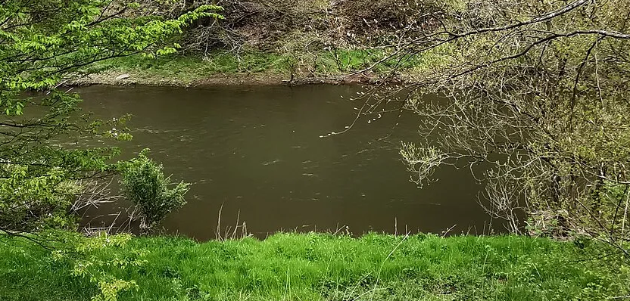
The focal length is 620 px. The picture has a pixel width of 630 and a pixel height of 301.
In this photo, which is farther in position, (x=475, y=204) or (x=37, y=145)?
(x=475, y=204)

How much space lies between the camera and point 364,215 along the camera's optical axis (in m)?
11.7

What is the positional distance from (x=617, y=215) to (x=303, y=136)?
36.4 feet

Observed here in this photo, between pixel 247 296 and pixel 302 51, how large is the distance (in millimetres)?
14902

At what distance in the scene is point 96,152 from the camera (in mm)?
6613

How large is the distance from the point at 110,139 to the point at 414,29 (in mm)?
13306

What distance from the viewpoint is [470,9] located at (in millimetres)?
6897

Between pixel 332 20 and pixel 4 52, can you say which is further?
pixel 332 20

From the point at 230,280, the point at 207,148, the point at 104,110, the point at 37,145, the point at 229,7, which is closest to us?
the point at 37,145

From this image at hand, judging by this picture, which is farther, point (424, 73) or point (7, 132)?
point (7, 132)

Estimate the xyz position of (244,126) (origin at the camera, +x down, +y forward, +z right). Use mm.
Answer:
(-714, 16986, -1943)

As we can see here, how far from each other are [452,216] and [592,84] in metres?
4.81

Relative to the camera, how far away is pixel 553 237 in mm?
9230

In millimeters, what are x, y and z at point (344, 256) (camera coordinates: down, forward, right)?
(1406, 8811, 400)

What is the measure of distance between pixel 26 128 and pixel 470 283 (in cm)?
543

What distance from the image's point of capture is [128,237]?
624 cm

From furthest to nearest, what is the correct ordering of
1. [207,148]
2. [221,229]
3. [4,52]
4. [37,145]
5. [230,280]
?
1. [207,148]
2. [221,229]
3. [230,280]
4. [37,145]
5. [4,52]

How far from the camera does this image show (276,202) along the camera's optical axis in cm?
1246

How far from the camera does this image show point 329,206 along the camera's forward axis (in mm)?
12164

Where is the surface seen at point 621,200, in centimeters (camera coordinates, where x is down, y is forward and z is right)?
(40, 544, 261)

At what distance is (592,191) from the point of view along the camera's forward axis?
7.13 meters

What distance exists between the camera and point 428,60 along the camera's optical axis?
7927 millimetres

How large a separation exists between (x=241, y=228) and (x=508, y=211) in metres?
4.57
